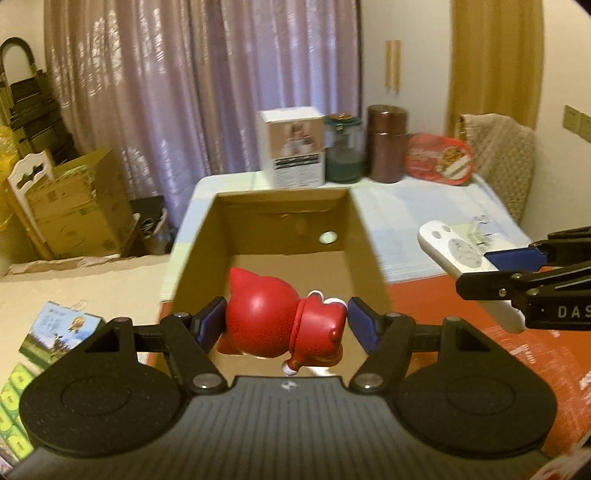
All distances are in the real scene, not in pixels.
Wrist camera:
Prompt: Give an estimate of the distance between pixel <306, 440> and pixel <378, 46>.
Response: 138.3 cm

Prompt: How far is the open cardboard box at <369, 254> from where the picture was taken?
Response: 31.3 cm

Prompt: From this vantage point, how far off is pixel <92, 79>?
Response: 109.8 cm

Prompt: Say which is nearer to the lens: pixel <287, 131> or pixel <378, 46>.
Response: pixel <287, 131>

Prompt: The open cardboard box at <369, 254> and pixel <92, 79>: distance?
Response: 172.7 cm

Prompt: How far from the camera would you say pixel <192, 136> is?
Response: 144.3 cm

